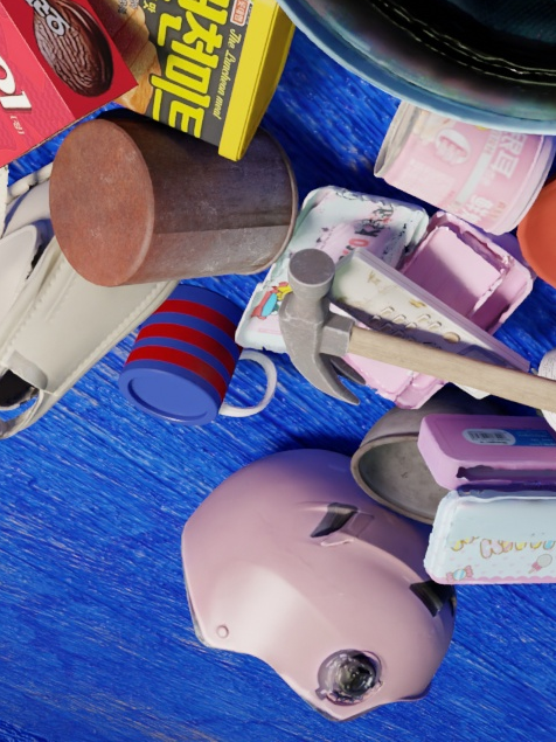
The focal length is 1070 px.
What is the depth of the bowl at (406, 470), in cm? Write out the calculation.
Opposite edges: (461, 390), (380, 504)
Physical span parallel to the image plane ≈ 10.9 cm
Span in pixels = √((461 - 380)² + (504 - 390)²) = 140 px
Depth = focal length · physical span / span in pixels = 1070 · 10.9 / 140 = 83.3 cm
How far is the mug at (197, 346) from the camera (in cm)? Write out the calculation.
Opposite edges: (118, 379), (276, 378)
Physical span parallel to the image plane ≈ 11.8 cm
Span in pixels = √((276 - 118)² + (379 - 378)²) = 158 px
Depth = focal length · physical span / span in pixels = 1070 · 11.8 / 158 = 79.9 cm
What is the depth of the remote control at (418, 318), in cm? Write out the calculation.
Opposite edges: (352, 251), (526, 371)
Physical span parallel to the image plane ≈ 12.9 cm
Span in pixels = √((526 - 352)² + (371 - 251)²) = 211 px
Depth = focal length · physical span / span in pixels = 1070 · 12.9 / 211 = 65.4 cm
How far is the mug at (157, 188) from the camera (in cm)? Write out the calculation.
Opposite edges: (49, 198), (297, 198)
Physical span parallel to the image plane ≈ 13.8 cm
Span in pixels = 297 - 49 = 248 px
Depth = focal length · physical span / span in pixels = 1070 · 13.8 / 248 = 59.5 cm
